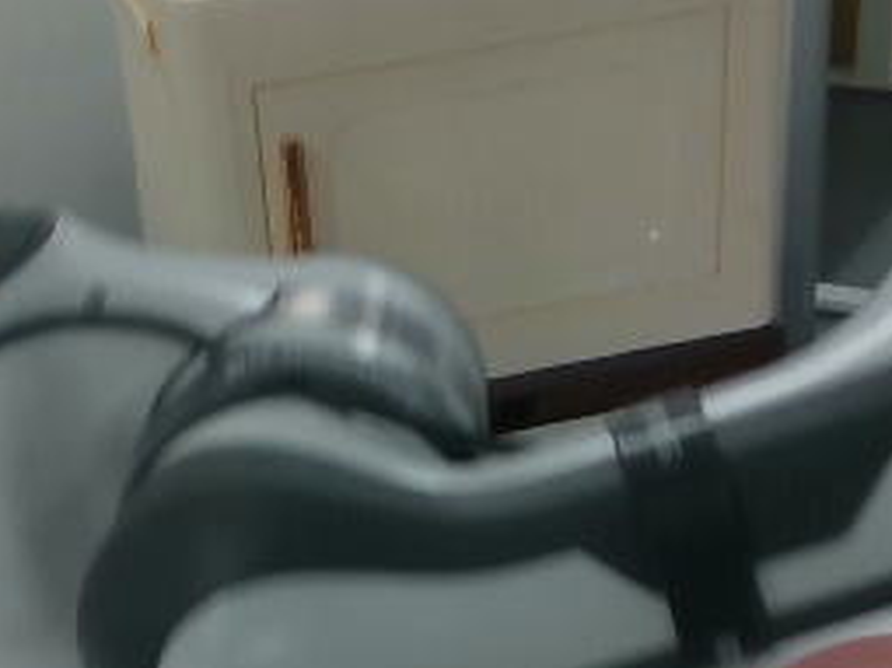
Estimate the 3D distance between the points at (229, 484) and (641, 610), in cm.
10.0
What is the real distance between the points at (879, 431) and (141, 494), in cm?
17.5
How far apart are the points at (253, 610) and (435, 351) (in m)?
0.122
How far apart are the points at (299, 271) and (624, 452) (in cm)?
13.8
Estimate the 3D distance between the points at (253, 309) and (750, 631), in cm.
16.1
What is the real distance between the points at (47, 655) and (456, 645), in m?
0.153
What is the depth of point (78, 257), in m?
0.571
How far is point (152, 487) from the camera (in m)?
0.521
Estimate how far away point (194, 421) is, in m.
0.537
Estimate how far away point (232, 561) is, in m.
0.488
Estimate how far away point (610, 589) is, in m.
0.492
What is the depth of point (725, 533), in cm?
48.7
